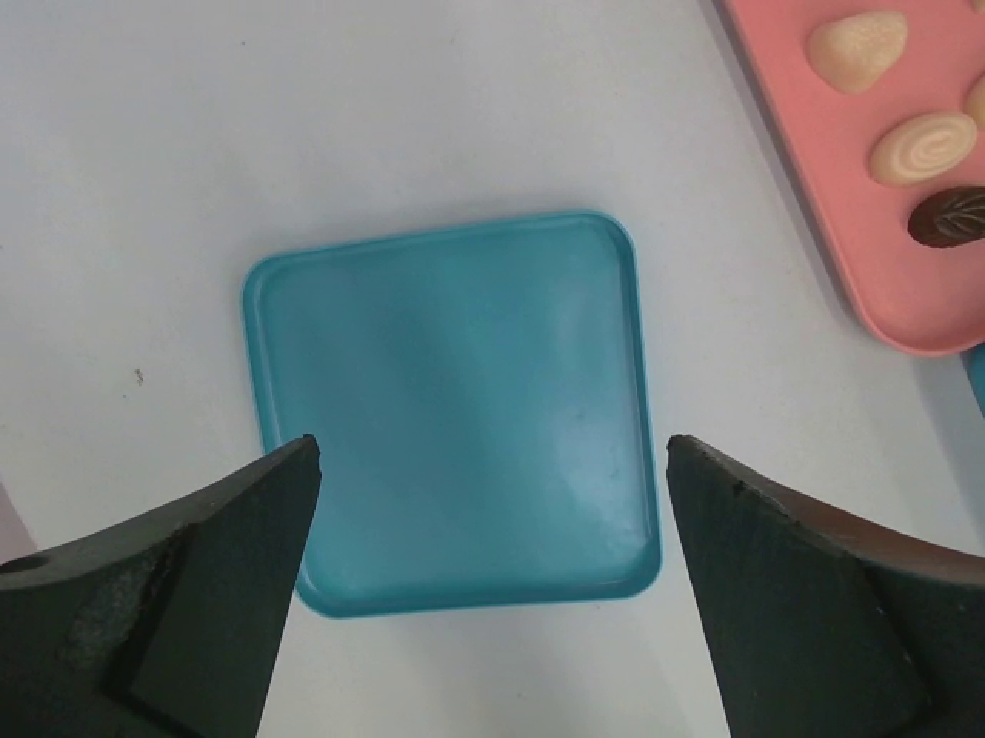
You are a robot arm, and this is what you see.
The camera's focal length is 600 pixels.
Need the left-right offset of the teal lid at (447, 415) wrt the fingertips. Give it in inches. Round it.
left 1 inch
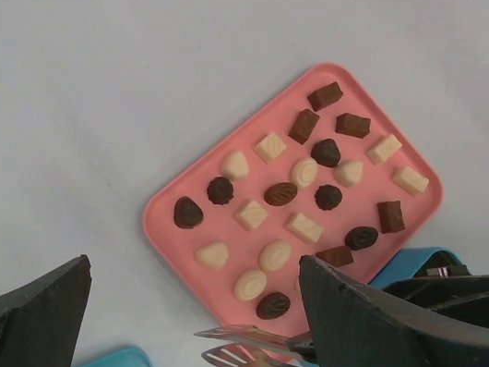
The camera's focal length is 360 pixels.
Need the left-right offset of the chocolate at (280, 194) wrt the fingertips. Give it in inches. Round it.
right 4 inches
